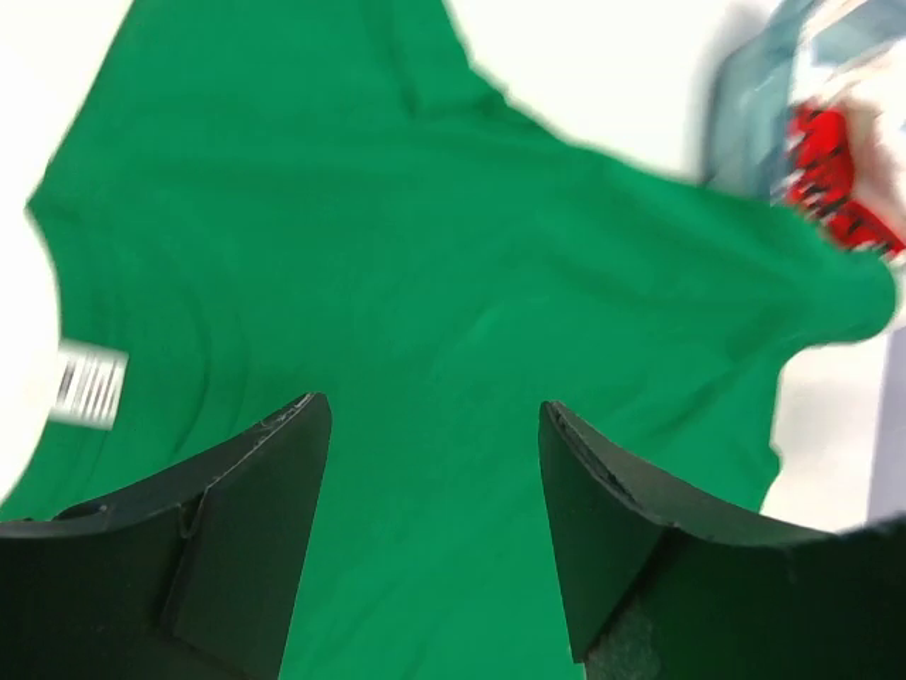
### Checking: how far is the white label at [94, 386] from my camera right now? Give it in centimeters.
Roughly 27.4 centimeters.

